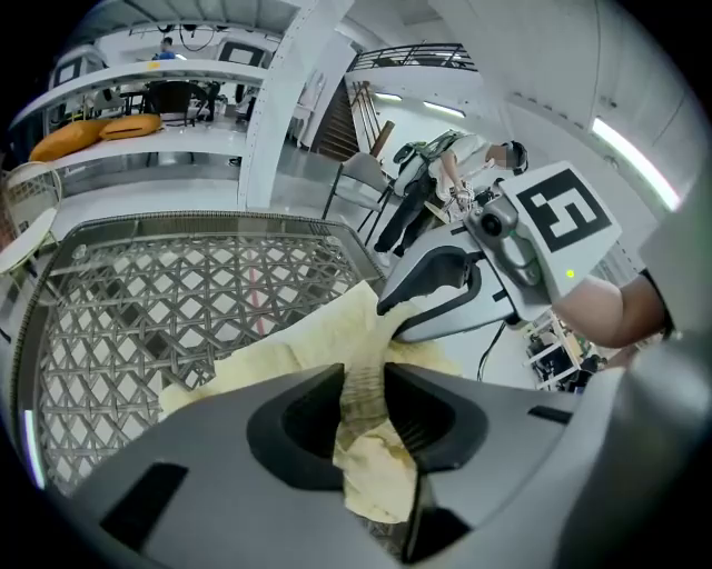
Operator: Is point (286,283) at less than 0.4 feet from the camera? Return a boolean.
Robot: False
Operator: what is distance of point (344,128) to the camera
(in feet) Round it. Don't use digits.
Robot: Eleven feet.
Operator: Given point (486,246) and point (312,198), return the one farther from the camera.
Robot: Point (312,198).
